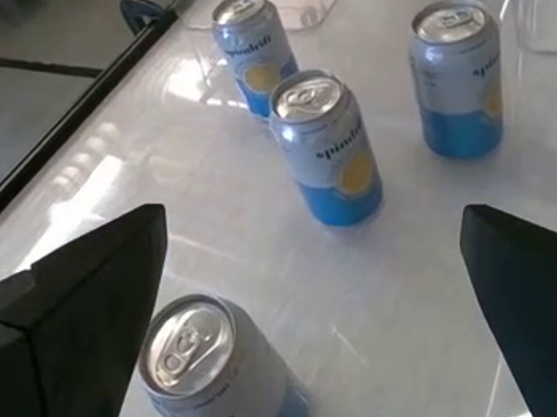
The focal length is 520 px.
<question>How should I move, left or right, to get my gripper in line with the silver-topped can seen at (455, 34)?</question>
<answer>Right.</answer>
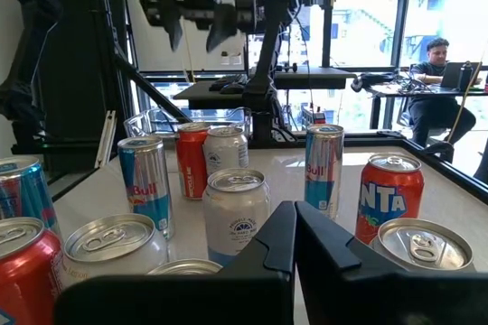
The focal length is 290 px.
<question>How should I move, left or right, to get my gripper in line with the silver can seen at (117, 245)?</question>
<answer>Left.</answer>
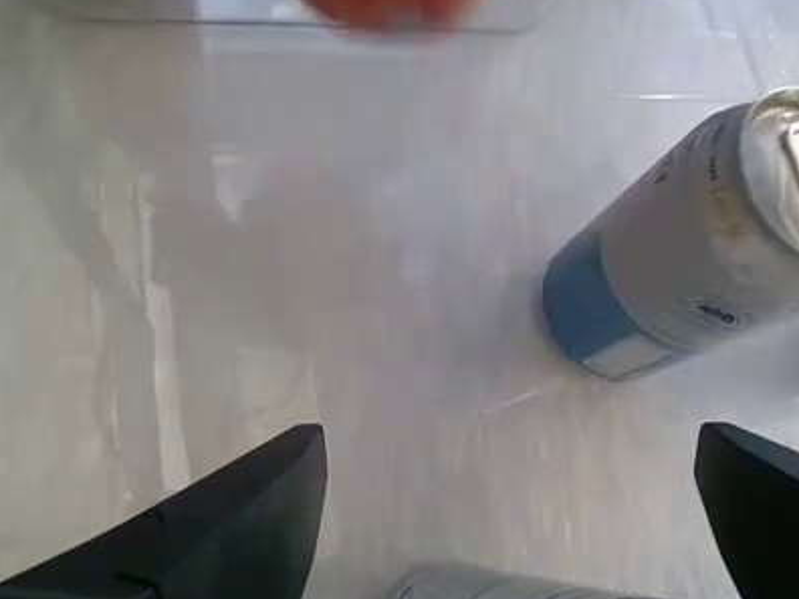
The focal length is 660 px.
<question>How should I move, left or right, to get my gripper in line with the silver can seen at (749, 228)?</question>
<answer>Right.</answer>
